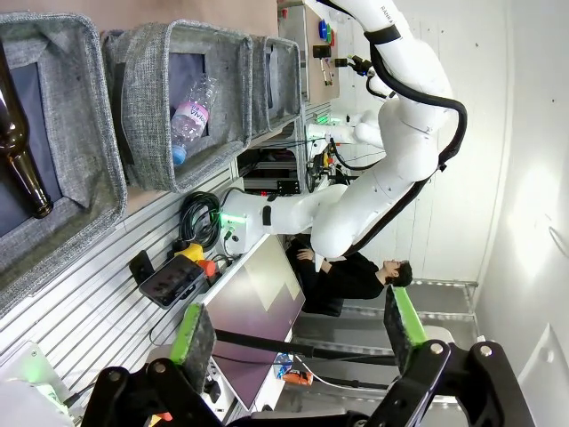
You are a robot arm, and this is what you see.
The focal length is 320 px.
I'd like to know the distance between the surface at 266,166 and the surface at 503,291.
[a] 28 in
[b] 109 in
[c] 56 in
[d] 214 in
[b]
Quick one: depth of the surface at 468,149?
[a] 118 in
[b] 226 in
[a]
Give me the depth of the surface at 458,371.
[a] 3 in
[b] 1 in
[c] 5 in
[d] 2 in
[a]
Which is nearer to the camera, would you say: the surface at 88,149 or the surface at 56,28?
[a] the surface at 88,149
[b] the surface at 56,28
[b]
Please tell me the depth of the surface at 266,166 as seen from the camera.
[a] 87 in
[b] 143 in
[a]
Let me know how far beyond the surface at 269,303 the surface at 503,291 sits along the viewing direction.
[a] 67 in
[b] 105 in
[a]
